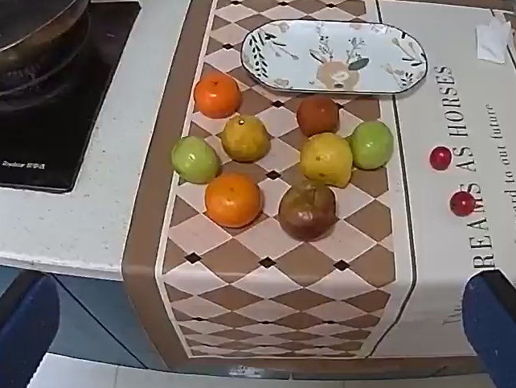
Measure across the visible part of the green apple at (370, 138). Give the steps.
Actual span ≈ 6.1 cm
Edge pixels: (366, 121), (378, 168)
Span in the image = √((378 − 366)² + (168 − 121)²) = 49 px
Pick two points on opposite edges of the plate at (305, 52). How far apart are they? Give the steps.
Actual span ≈ 28.4 cm
Edge pixels: (241, 52), (426, 61)
Span in the image = √((426 − 241)² + (61 − 52)²) = 185 px
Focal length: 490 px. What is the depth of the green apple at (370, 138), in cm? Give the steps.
Depth = focal length × actual span ÷ span in the image = 490 × 6.1 ÷ 49 = 61.0 cm
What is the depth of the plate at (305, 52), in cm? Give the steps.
Depth = focal length × actual span ÷ span in the image = 490 × 28.4 ÷ 185 = 75.2 cm
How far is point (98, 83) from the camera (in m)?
0.732
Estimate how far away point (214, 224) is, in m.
0.576
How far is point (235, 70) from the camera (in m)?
0.745
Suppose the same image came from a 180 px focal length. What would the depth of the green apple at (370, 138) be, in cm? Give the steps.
Depth = focal length × actual span ÷ span in the image = 180 × 6.1 ÷ 49 = 22.4 cm
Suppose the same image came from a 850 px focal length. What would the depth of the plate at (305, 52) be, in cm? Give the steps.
Depth = focal length × actual span ÷ span in the image = 850 × 28.4 ÷ 185 = 130.5 cm
